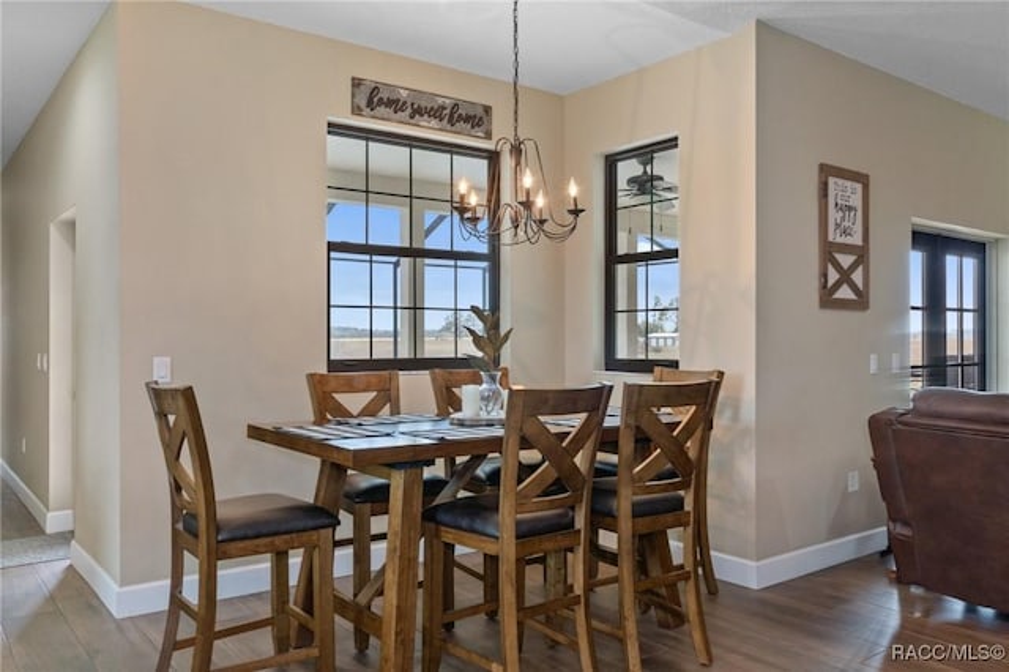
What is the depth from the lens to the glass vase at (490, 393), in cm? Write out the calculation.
Edges: (492, 370), (492, 416)
Actual size parallel to the image plane ~ 19.2 cm
Apparent size = 416 - 370 = 46 px
Focal length ~ 800 px
Distance = focal length * actual size / apparent size = 800 * 19.2 / 46 = 333.9 cm
